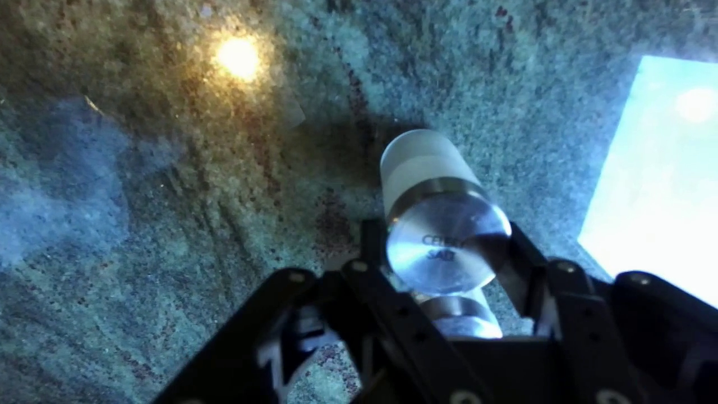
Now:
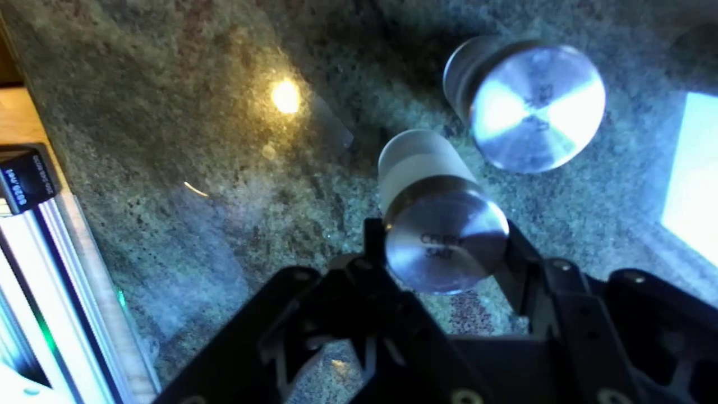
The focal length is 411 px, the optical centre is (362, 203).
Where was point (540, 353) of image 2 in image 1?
on the gripper
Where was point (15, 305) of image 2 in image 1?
out of view
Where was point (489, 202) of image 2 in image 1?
moved
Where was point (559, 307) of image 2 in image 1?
on the gripper
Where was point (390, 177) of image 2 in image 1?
moved
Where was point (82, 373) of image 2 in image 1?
out of view
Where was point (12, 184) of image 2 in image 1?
out of view
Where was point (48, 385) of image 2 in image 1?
out of view
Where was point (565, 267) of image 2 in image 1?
on the gripper
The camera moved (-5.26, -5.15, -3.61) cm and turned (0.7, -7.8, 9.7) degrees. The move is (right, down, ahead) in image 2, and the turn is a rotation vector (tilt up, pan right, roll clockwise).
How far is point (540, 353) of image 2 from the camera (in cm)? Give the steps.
Match in image 1: it moves with the camera, so can't triangulate
Depth by eye ≈ 9.2 cm
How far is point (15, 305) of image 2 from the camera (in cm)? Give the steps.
Match in image 1: out of view, so can't triangulate
Depth by eye ≈ 32.2 cm
